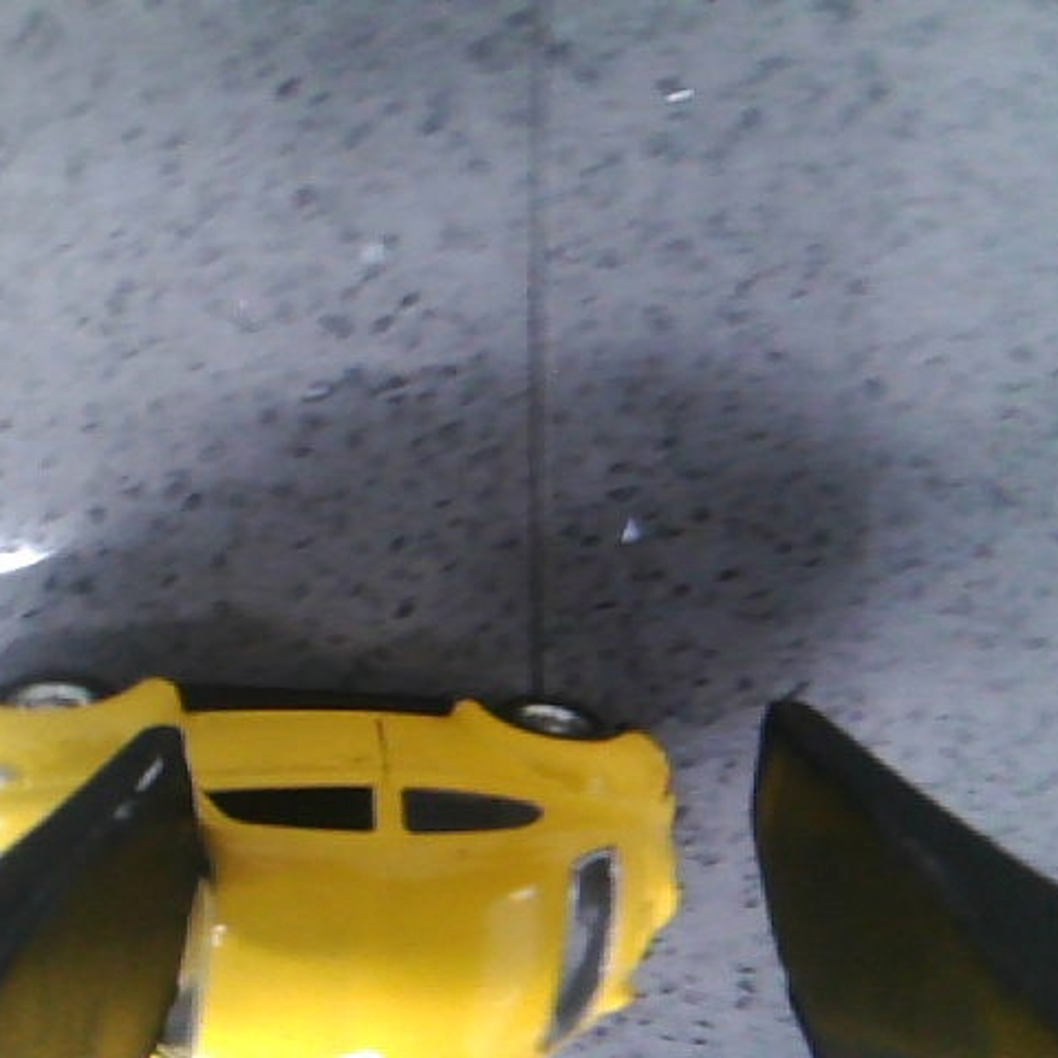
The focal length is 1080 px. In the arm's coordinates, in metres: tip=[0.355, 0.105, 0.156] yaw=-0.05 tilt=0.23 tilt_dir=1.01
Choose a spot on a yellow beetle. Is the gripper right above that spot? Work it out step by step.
Yellow beetle: pixel (441, 876)
Spot straight below the gripper: (476, 740)
Gap right in the picture ≈ -0.007 m
Gap up in the picture ≈ -0.008 m
Picture right, in the arm's axes = (cos(yaw), sin(yaw)) = (cos(-0.05), sin(-0.05)) = (0.999, -0.050)
Picture up, in the arm's axes = (-sin(yaw), cos(yaw)) = (0.050, 0.999)
Move = gap right × picture right + gap up × picture up = -0.007 × (0.999, -0.050) + (-0.008) × (0.050, 0.999) = (-0.007, -0.008) m
Goal = tip + move = (0.355, 0.105) + (-0.007, -0.008) = (0.348, 0.097) m
Length of the move = √((-0.007)² + (-0.008)²) = 0.011 m
Lined up (within 0.02 m)? 0.011 < 0.02, so yes
